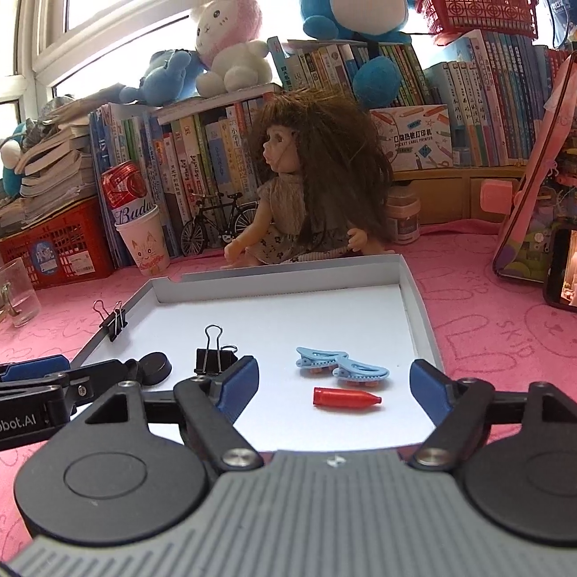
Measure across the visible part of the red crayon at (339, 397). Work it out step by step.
Physical span ≈ 4.5 cm
Edge pixels: (313, 396), (381, 401)
Span in the image = √((381 − 313)² + (401 − 396)²) = 68 px
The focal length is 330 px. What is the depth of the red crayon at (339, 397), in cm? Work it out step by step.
Distance = focal length × physical span ÷ span in the image = 330 × 4.5 ÷ 68 = 21.8 cm
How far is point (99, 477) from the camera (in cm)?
4.1
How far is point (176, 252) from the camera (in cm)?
53.2
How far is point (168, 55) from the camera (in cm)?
45.6
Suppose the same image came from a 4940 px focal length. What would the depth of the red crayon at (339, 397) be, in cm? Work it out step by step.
Distance = focal length × physical span ÷ span in the image = 4940 × 4.5 ÷ 68 = 326.9 cm
